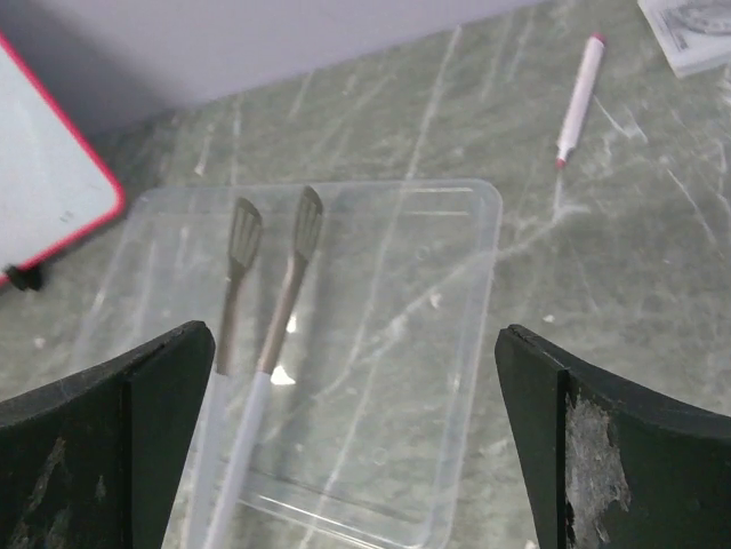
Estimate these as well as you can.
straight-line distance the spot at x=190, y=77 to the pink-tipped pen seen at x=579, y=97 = 395 mm
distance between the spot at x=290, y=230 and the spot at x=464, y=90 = 186 mm
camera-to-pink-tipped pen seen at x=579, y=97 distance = 347 mm
